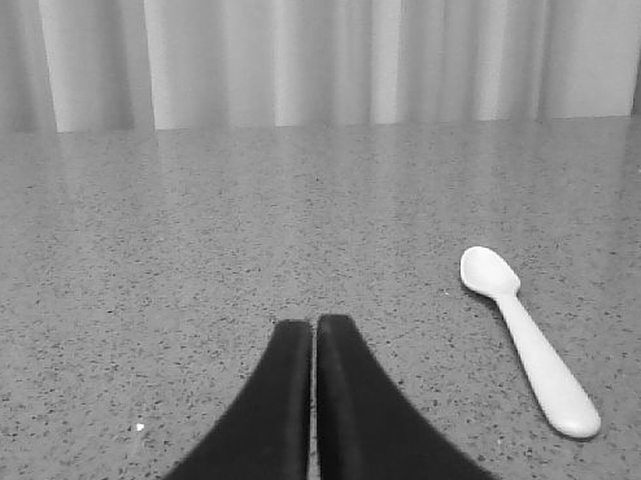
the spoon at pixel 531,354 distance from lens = 12.4 inches
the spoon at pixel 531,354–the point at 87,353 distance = 8.7 inches
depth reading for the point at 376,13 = 28.4 inches
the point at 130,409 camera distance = 11.7 inches
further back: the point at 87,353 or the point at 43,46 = The point at 43,46
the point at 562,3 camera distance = 29.3 inches
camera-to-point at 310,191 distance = 21.6 inches
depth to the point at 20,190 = 22.3 inches
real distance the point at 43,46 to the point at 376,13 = 15.3 inches
